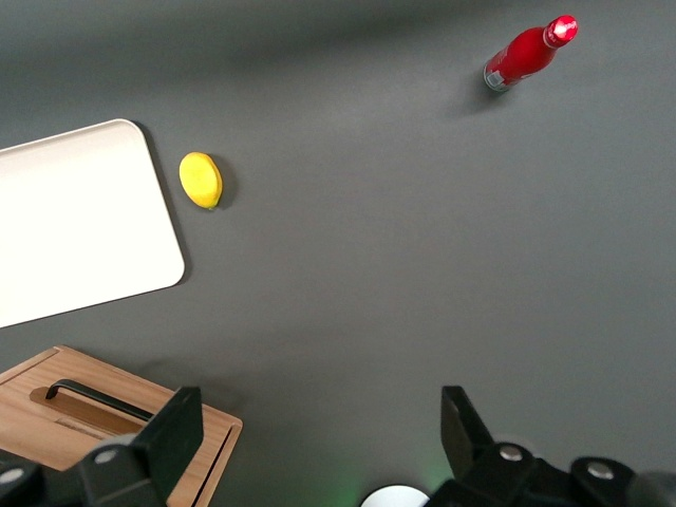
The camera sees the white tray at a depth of 640 millimeters.
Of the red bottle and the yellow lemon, the red bottle is taller.
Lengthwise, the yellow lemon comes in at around 83 millimeters.
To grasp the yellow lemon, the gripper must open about 57 millimeters.
